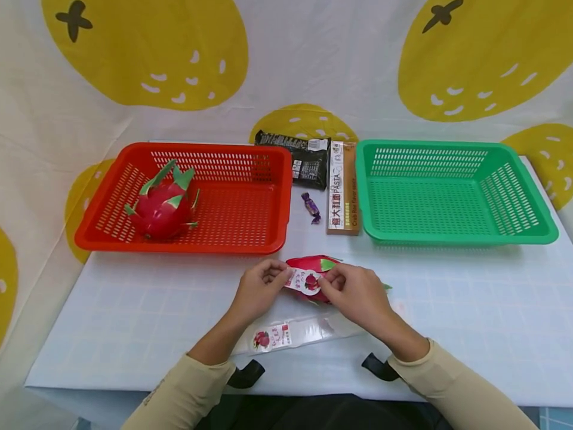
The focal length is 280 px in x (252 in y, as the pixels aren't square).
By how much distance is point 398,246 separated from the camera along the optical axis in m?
0.564

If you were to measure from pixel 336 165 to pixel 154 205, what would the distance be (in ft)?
1.303

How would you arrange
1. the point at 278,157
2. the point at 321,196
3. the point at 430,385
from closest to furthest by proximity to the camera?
the point at 430,385 → the point at 278,157 → the point at 321,196

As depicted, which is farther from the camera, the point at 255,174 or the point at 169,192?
the point at 255,174

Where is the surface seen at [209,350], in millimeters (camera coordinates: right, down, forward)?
(-100, 198, 375)

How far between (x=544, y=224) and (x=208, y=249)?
2.083ft

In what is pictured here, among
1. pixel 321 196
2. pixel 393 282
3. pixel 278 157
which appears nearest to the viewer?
pixel 393 282

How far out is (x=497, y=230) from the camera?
559 millimetres

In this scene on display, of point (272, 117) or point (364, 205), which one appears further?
point (272, 117)

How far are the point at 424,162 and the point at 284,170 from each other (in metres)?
0.335

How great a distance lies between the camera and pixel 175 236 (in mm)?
594

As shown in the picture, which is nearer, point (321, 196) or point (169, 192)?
point (169, 192)

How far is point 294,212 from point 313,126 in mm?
249

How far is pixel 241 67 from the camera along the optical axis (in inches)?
22.72

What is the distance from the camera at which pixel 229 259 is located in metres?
0.559

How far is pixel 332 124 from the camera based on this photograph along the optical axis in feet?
2.189

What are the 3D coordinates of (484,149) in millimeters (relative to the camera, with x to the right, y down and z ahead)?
(438, -162, 574)

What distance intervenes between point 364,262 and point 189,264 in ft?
1.133

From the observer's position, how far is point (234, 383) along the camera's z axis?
0.395 m

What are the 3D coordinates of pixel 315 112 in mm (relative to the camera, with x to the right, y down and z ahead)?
(68, -269, 646)

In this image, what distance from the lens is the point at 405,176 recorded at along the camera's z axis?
658 mm

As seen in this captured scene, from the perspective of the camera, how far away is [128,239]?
0.578 meters

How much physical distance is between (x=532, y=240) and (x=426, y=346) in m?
0.352
